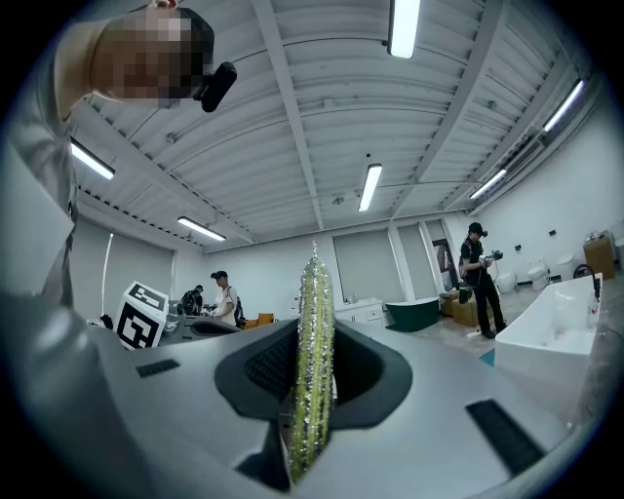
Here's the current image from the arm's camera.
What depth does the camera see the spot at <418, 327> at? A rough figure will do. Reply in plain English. I'd say 247 cm.
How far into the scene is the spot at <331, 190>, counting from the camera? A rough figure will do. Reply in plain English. 252 cm or so.
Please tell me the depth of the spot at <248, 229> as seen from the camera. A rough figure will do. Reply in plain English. 347 cm, roughly.
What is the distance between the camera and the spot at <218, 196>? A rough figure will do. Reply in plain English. I'd say 216 cm.
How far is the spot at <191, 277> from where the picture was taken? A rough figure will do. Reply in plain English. 347 cm from the camera.
